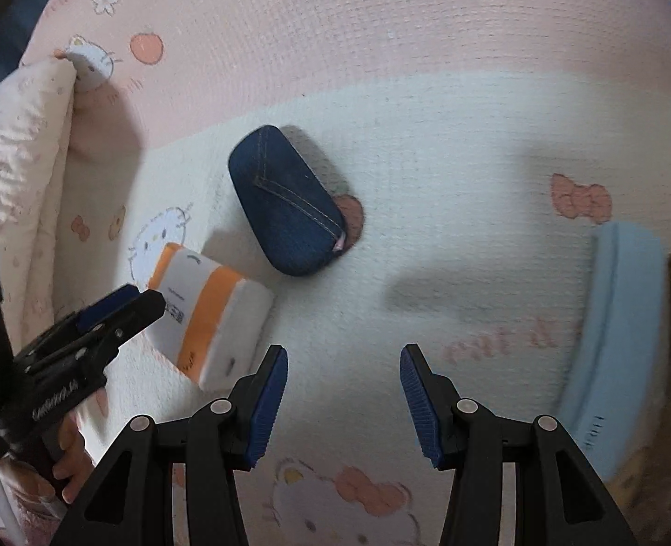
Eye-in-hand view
farther from viewpoint the blanket at <433, 185> vs the point at <160, 164>: the point at <160, 164>
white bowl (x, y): white bowl not visible
camera proximity the point at <347, 269> vs the point at <499, 266>: the point at <499, 266>
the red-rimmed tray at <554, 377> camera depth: red-rimmed tray not visible
lens-to-point at <415, 443> distance: 146 mm
